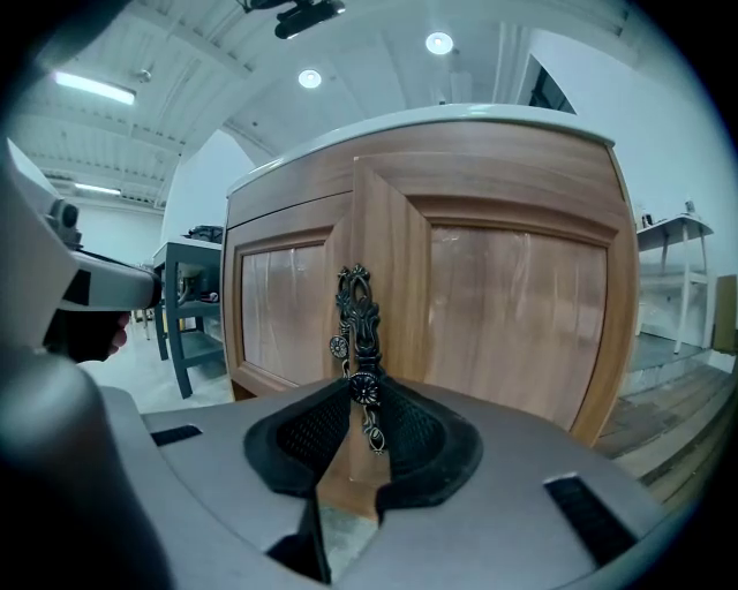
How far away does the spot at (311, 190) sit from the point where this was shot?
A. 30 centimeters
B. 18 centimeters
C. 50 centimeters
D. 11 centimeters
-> B
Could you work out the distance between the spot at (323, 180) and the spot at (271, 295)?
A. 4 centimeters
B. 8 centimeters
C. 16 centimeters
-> C
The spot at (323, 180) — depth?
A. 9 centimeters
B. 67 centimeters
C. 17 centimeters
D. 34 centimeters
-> C
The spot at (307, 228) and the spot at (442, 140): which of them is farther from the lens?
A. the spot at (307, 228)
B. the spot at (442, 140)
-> A
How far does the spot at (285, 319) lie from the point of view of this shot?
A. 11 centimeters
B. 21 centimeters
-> B
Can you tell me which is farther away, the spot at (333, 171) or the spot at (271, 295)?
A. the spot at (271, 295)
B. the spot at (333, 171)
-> A
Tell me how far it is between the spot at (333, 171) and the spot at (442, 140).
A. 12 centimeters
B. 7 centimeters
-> A
